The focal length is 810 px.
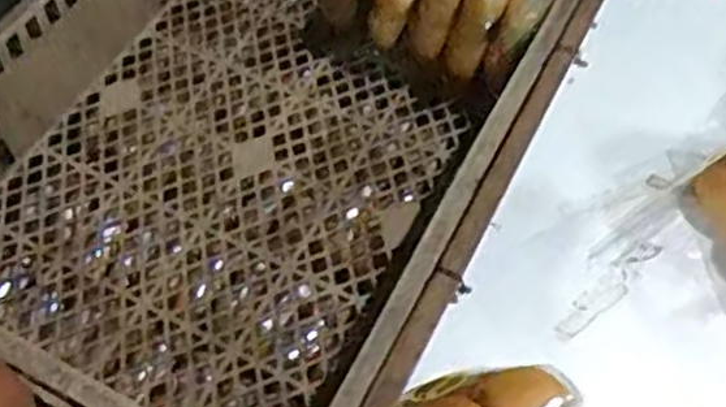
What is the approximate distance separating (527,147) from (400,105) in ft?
0.734

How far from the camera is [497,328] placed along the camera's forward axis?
1.738 ft

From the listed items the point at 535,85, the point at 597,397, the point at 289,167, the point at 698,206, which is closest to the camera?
the point at 597,397

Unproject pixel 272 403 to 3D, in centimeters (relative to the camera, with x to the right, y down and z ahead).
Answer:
(-7.3, 15.9, 63.3)

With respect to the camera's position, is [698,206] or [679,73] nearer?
[698,206]

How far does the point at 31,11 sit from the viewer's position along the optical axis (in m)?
0.681

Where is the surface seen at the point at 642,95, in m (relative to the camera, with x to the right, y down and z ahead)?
(0.212, -0.083, 0.662)

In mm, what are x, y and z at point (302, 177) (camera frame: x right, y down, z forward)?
(-59, -24, 763)

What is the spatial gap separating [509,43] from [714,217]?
0.264m

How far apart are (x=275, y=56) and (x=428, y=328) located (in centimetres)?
41.7

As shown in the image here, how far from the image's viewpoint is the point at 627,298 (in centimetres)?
55.6

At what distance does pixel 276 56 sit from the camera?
0.845 m

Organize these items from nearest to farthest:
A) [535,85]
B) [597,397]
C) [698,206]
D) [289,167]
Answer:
[597,397]
[698,206]
[535,85]
[289,167]

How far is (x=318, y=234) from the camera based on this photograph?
0.726 m

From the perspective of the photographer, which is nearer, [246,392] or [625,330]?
[625,330]

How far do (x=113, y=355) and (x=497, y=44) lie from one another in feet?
1.457

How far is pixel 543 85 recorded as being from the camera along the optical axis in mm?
658

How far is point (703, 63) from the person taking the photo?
68.7cm

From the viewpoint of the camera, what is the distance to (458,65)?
2.656 feet

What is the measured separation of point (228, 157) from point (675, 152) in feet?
1.253

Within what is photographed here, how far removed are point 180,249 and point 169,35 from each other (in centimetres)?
26.5

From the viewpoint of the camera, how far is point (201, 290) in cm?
68.7

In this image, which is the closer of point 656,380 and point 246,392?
point 656,380
